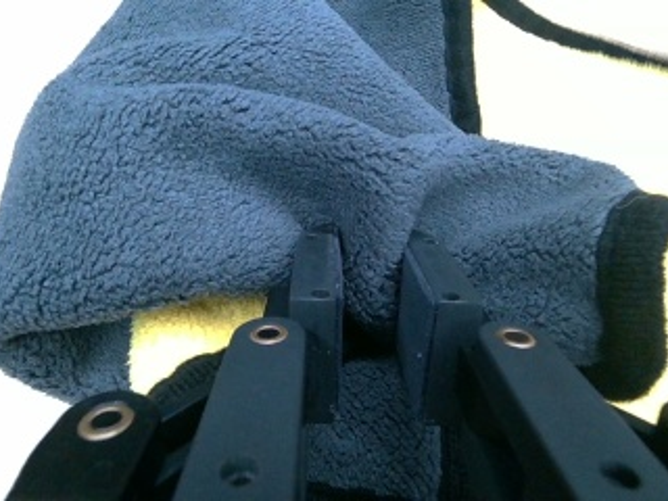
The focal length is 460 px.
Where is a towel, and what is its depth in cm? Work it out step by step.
Position in the image: (239, 124)
Endpoints: (25, 121), (665, 340)
Apparent size = √((665 - 25)² + (340 - 121)²) = 676 px
Actual size ≈ 15.5 cm
Distance = focal length · actual size / apparent size = 460 · 15.5 / 676 = 10.5 cm
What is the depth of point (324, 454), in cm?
9.3
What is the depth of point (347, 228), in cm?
10.1
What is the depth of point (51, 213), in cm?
9.3
